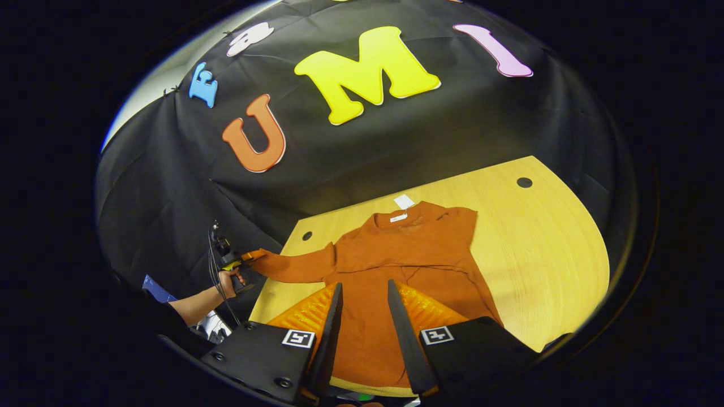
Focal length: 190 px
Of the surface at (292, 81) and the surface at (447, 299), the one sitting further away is the surface at (292, 81).
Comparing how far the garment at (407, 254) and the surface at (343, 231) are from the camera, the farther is the surface at (343, 231).
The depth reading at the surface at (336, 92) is 44cm.
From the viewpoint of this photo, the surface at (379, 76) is 39cm away.
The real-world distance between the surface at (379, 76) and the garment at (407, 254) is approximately 56cm.
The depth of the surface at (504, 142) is 44cm.
